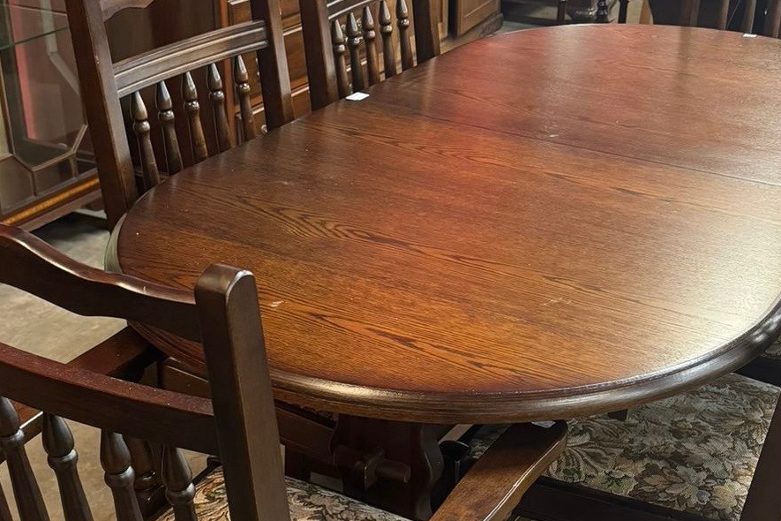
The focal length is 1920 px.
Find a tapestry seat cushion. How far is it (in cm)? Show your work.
Position in the image: (672, 450)
Edge pixels: (476, 453), (765, 434)
Apparent size = √((765 − 476)² + (453 − 434)²) = 290 px
Real size ≈ 42.1 cm
Distance = focal length × real size / apparent size = 1920 × 42.1 / 290 = 278.7 cm
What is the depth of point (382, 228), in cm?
268.1
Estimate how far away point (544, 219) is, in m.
2.726
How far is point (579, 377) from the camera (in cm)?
231.4
